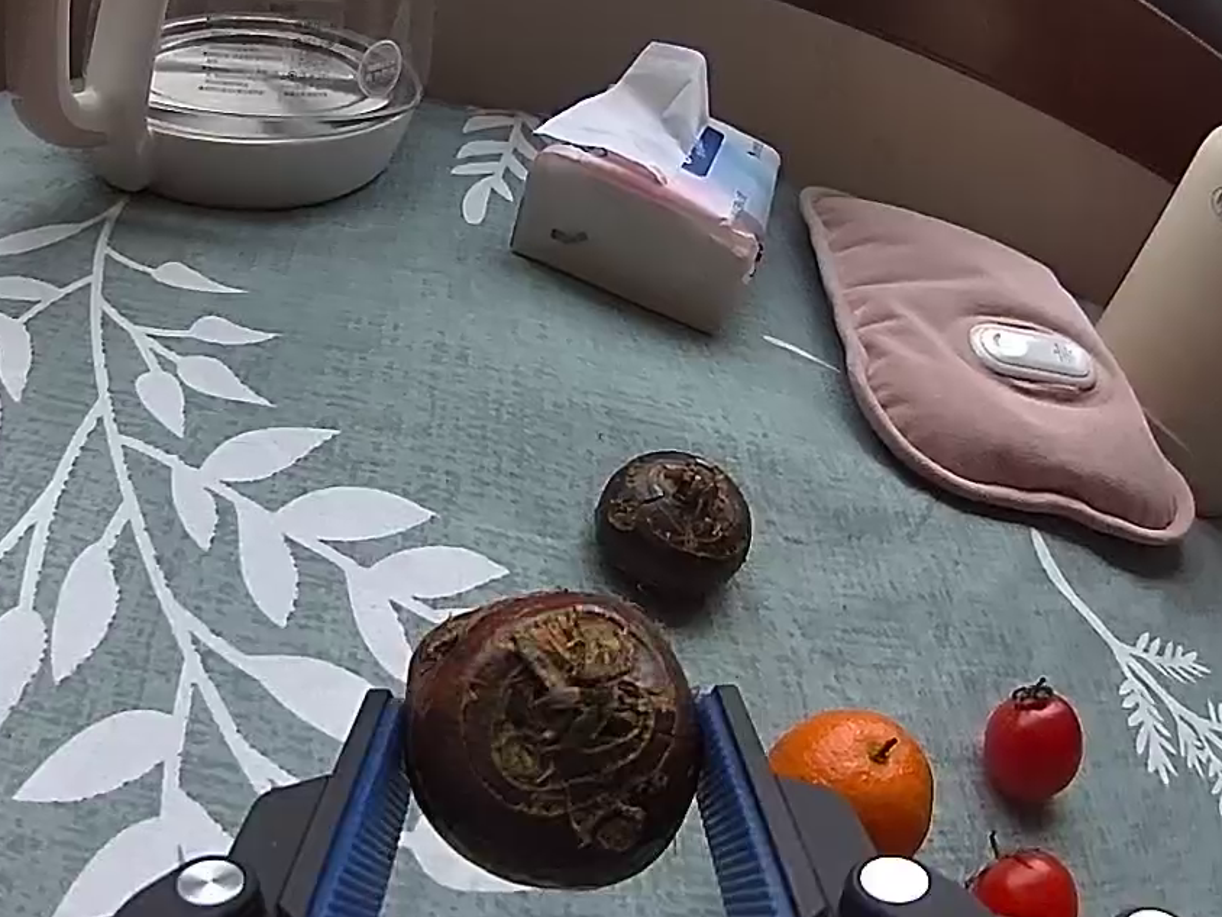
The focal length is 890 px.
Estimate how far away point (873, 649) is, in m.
0.237
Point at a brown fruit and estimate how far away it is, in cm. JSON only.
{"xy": [550, 739], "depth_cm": 10.7}
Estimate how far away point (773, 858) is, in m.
0.084
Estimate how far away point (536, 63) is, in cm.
49.8
